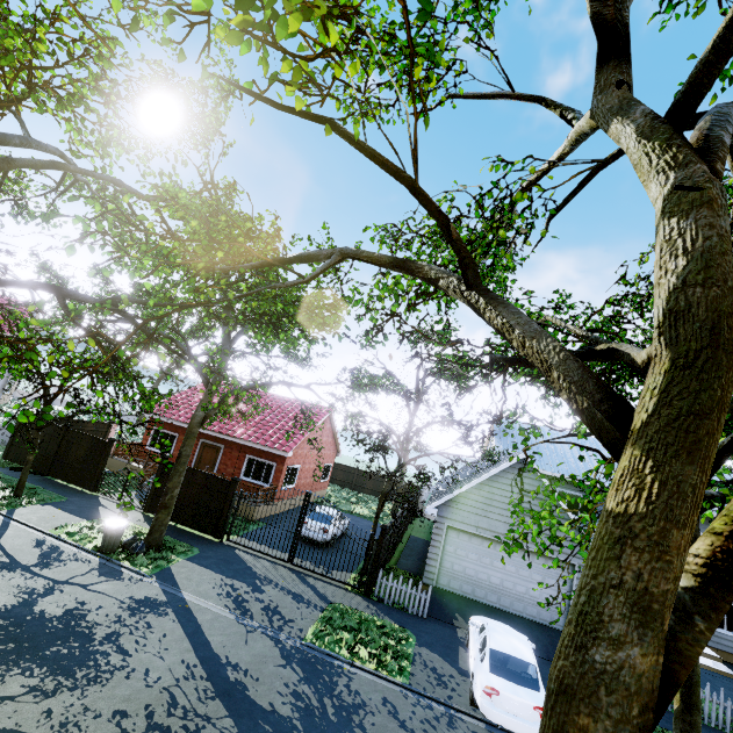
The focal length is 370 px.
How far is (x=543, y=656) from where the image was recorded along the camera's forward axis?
12.8 meters

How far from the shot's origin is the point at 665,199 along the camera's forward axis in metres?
2.50

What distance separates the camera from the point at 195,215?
756cm

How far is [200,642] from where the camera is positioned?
9.22 metres

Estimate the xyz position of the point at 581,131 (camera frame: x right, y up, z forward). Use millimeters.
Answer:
(3001, 3280, 5196)

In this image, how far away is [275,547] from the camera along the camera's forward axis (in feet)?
54.3

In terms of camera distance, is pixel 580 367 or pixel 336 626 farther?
pixel 336 626

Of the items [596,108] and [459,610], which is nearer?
[596,108]

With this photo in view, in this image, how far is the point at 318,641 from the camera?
34.1ft

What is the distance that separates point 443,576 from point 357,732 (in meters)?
8.52

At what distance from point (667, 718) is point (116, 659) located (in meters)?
15.2

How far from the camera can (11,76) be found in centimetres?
656

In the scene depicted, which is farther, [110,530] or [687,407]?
[110,530]

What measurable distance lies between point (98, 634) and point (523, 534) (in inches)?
384

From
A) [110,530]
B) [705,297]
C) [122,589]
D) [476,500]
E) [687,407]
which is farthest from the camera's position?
[476,500]

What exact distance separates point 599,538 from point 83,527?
688 inches

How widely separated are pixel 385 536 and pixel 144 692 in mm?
8823

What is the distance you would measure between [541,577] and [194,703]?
12.8 metres

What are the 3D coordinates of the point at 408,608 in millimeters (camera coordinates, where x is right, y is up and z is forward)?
(1536, -8910, 13729)

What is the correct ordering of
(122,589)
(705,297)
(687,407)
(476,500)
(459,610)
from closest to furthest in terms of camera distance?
1. (687,407)
2. (705,297)
3. (122,589)
4. (459,610)
5. (476,500)

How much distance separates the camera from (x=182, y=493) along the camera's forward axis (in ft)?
54.4

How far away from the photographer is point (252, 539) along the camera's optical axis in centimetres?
1680

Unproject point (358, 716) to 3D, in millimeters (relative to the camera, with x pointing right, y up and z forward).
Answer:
(-182, -7678, 8177)
